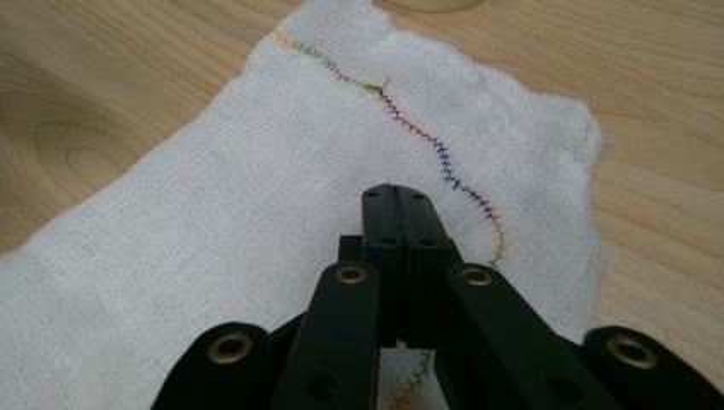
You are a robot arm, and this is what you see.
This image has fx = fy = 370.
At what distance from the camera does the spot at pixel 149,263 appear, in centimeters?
10.6 centimeters
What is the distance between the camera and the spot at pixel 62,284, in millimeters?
111 millimeters
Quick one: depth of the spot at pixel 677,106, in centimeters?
13.5 centimeters
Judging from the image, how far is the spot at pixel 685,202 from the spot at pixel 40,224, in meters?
0.212 meters
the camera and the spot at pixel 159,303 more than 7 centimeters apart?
Yes
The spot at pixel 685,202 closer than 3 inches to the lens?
No
